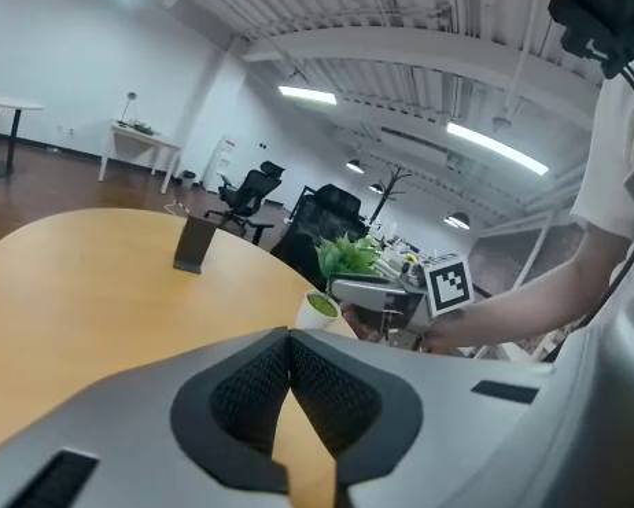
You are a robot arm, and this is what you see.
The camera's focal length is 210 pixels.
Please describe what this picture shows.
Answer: The picture shows a wide-angle view from a gripper over a round wooden table in an office-like room, with a person at the right operating a second gripper device near a green plant in a white pot.
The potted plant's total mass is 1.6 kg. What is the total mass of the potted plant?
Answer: 1.6 kg
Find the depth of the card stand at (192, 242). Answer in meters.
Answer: The depth is 0.50 meters.
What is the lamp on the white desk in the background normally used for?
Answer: It is normally used to light the surface of a desk.
